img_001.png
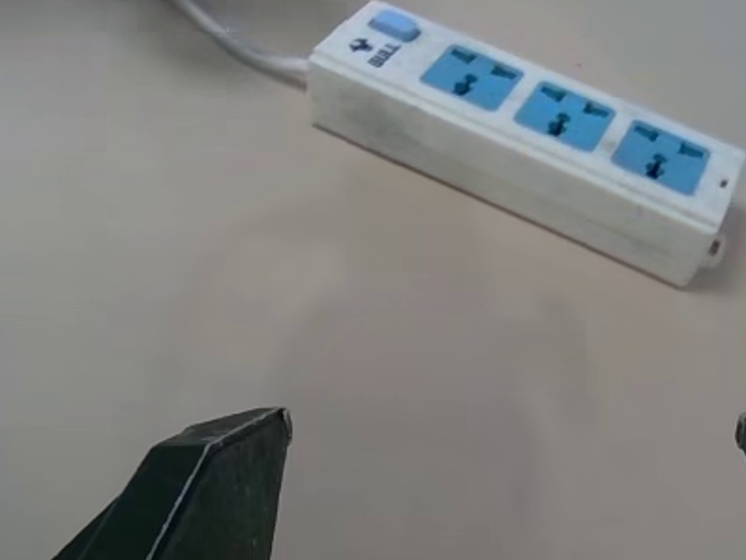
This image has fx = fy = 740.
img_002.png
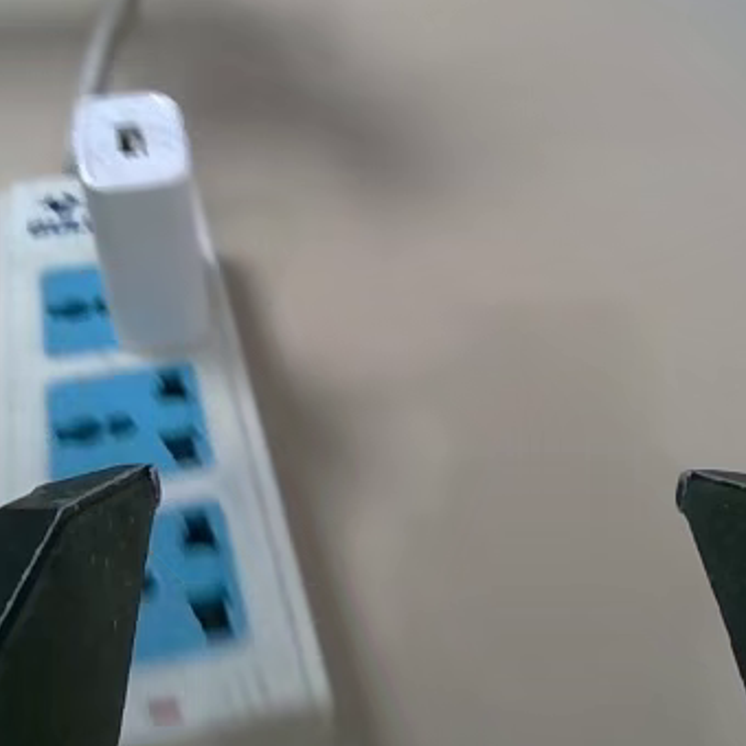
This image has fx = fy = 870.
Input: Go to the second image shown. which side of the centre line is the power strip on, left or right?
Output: Left
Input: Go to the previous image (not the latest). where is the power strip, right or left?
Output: Right
